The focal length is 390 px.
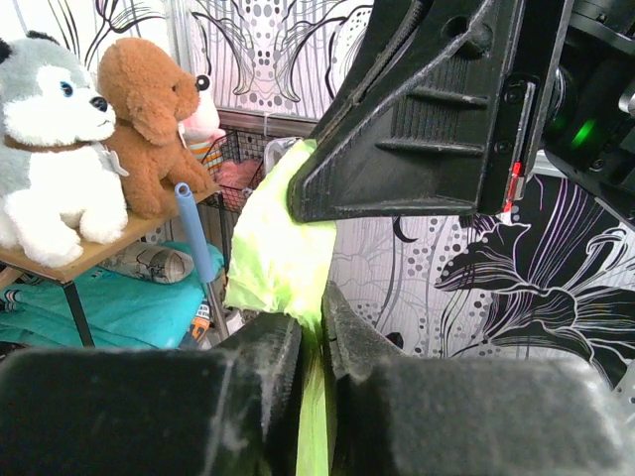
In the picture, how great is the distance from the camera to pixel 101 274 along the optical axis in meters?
0.596

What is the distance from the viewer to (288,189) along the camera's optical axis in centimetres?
12.0

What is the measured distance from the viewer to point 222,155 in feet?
2.594

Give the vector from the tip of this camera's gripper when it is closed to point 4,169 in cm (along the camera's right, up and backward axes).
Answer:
(-32.4, 9.3, -24.7)

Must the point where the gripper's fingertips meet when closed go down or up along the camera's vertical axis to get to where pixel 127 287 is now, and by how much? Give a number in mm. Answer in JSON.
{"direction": "down", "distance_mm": 49}

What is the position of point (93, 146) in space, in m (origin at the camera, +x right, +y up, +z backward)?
(-0.262, 0.115, -0.448)

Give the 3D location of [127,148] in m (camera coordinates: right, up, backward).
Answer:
(-0.251, 0.126, -0.506)

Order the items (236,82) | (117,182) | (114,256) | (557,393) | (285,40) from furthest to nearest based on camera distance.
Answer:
1. (236,82)
2. (285,40)
3. (114,256)
4. (117,182)
5. (557,393)

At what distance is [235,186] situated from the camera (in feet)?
2.247

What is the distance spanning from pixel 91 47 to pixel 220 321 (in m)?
0.491

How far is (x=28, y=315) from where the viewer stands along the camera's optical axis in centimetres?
51.7

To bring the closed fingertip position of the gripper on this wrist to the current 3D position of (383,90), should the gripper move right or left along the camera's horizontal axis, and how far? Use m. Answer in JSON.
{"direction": "right", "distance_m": 0.022}

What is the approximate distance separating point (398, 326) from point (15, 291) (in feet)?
2.319

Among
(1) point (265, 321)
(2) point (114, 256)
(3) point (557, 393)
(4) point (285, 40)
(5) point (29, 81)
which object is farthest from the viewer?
(4) point (285, 40)

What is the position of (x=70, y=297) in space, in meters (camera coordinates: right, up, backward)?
(-0.280, -0.060, -0.434)

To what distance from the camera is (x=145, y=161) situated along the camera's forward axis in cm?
52.0

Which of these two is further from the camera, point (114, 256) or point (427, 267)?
point (427, 267)

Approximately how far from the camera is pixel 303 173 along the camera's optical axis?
118 millimetres

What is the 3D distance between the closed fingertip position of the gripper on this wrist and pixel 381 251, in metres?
0.671

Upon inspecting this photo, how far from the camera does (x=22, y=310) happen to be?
20.60 inches

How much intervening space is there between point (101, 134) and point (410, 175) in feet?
1.349

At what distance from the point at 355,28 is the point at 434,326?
0.601 metres

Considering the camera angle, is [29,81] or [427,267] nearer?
[29,81]

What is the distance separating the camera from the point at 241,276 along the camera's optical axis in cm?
10.9

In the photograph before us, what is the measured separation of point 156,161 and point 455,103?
490 millimetres

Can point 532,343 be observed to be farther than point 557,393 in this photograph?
Yes

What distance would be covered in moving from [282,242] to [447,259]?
688 mm
